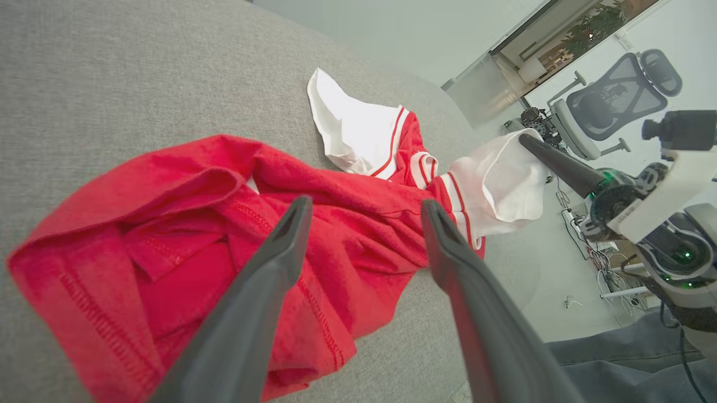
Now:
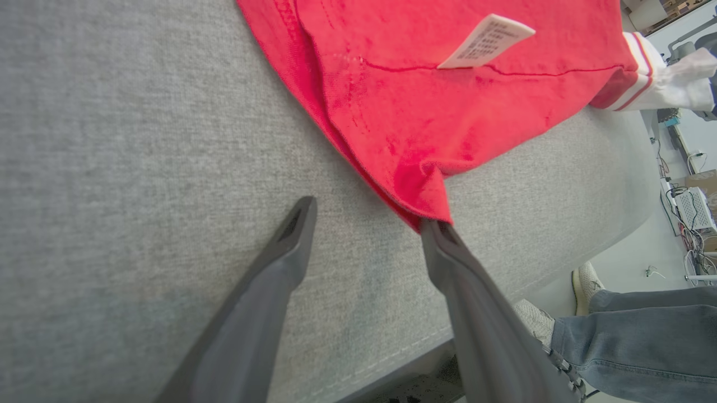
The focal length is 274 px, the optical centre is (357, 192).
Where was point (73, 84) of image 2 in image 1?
out of view
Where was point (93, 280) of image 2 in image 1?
out of view
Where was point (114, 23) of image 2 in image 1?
out of view
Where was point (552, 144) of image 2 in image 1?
[401, 319]
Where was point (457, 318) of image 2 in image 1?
on the gripper
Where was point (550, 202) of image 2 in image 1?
[402, 378]
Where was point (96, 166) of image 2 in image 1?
out of view
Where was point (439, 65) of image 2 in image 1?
hidden
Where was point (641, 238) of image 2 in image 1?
[555, 271]
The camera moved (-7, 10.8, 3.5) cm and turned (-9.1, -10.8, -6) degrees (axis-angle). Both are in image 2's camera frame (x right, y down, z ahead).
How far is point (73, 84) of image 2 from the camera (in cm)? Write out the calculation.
In image 1: out of view, so can't triangulate
Depth by eye ≈ 6.4 cm
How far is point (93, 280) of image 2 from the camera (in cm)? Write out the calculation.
In image 1: out of view, so can't triangulate
Depth by eye ≈ 6.2 cm
